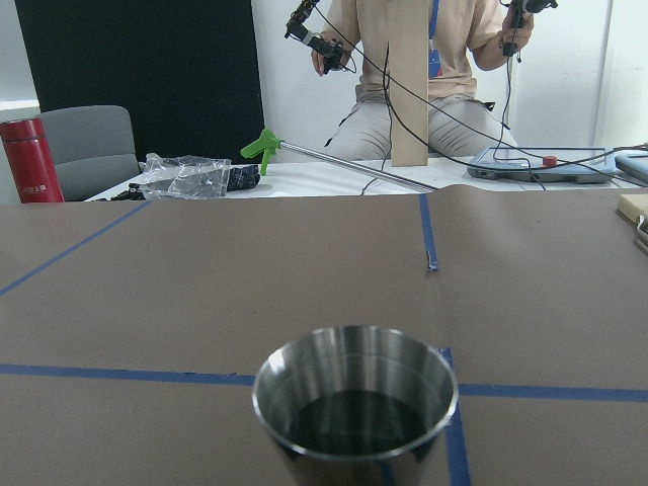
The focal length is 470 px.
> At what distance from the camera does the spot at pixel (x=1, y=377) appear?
about 12.7 in
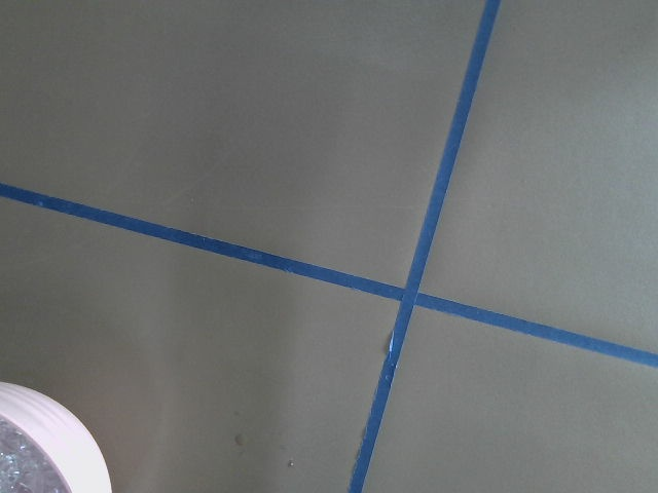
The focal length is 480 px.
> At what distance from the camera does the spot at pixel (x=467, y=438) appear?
about 14.4 in
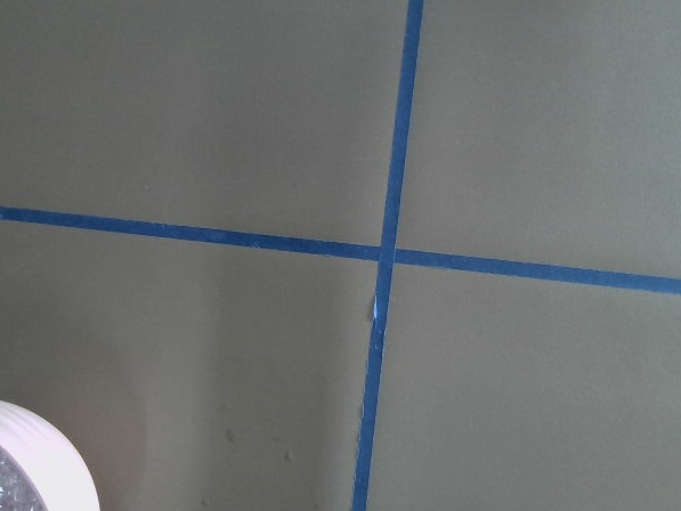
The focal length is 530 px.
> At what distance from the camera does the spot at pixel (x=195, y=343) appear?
about 15.0 in
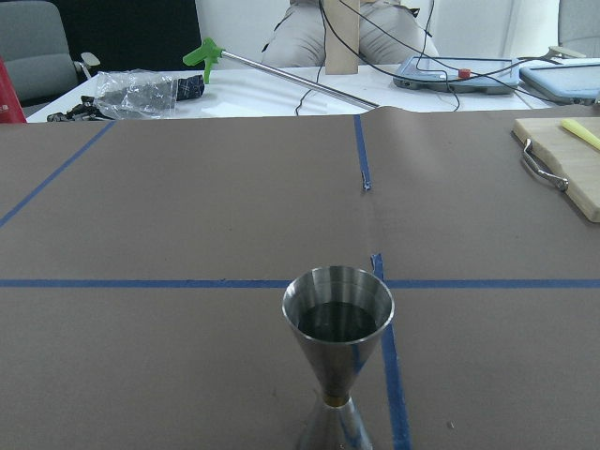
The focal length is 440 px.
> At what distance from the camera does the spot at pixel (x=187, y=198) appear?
about 19.8 in
